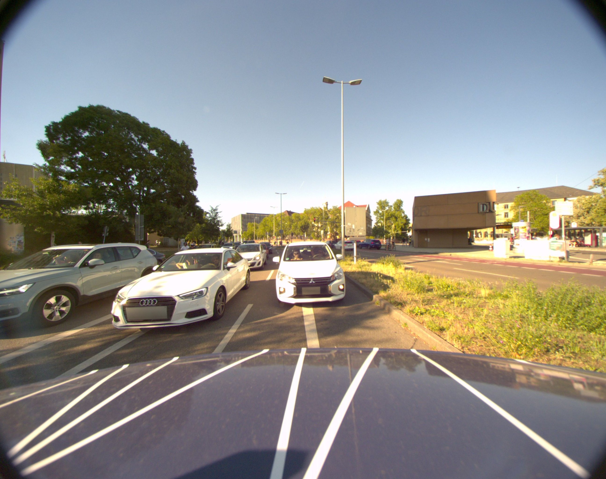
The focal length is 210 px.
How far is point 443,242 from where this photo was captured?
32256 mm

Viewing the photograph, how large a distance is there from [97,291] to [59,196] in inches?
322

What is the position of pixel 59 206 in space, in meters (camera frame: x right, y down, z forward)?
(-10.65, -1.54, 9.24)

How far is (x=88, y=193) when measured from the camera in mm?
10383

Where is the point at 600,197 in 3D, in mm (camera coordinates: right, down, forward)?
(78589, -11861, 56349)

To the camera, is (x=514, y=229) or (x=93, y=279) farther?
(x=514, y=229)

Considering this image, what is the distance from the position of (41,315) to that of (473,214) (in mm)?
36344

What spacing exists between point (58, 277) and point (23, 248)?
15.2 metres

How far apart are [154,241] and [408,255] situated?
66917 millimetres

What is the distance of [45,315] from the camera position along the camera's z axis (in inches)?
160

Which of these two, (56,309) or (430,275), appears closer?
(56,309)

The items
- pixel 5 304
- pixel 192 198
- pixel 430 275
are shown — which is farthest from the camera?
pixel 192 198

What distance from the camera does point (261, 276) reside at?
10109 mm

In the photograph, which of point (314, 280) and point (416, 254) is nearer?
point (314, 280)

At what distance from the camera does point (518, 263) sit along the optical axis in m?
13.0

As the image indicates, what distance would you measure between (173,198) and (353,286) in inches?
1161

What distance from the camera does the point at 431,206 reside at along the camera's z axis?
97.7 ft

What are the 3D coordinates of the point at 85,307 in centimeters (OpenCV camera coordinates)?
(-502, 151, 488)

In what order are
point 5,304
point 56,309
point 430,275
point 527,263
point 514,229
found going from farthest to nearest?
point 514,229 → point 527,263 → point 430,275 → point 56,309 → point 5,304

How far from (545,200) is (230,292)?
118086 millimetres

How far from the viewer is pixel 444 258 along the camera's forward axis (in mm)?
17267

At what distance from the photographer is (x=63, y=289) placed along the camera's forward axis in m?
4.39

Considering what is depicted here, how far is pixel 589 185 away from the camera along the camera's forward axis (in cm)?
5719
